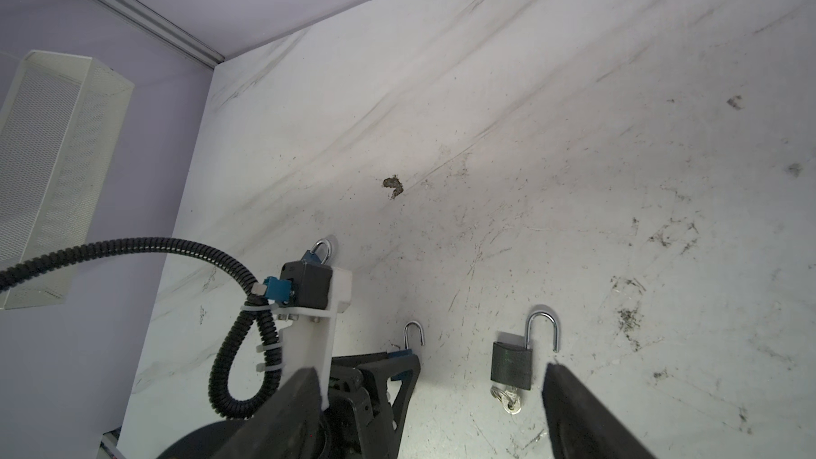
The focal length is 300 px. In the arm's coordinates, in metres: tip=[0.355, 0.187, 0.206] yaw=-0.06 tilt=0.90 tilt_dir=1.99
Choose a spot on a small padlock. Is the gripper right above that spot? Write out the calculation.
Small padlock: pixel (512, 356)
Where the gripper would land: (538, 336)
Offset right in the image ≈ -0.020 m
Offset up in the image ≈ -0.014 m
Image right, in the arm's axes = (cos(yaw), sin(yaw)) = (cos(-0.06), sin(-0.06)) = (0.998, -0.060)
Image up, in the arm's axes = (-sin(yaw), cos(yaw)) = (0.060, 0.998)
Move = offset right * image right + offset up * image up = -0.020 * (0.998, -0.060) + (-0.014) * (0.060, 0.998) = (-0.021, -0.013) m
Target = tip + move = (0.355, 0.187) + (-0.021, -0.013) = (0.334, 0.174) m
Distance to move = sqrt((-0.021)^2 + (-0.013)^2) = 0.025 m
Lined up (within 0.02 m)? 0.025 >= 0.02, so no
